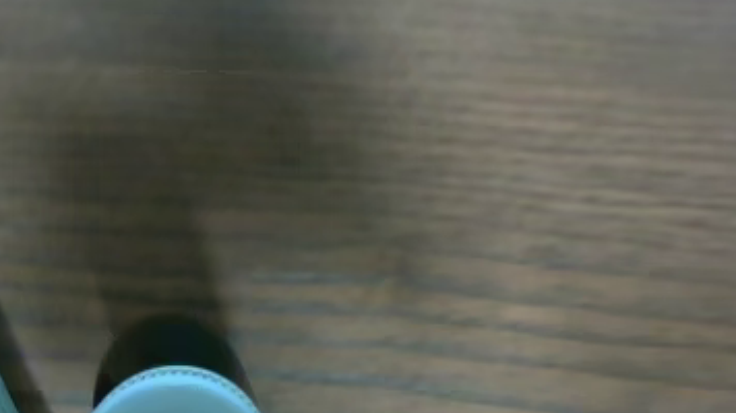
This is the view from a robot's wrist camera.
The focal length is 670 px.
The distance between the lens and pixel <151, 151> is 206 millimeters.
Between pixel <170, 397> and pixel <536, 102>, the distance is 185 millimeters.
The depth of pixel <548, 370> is 221 millimeters.
The straight-line distance between pixel <261, 141> and pixel <151, 151> is 35 millimeters.
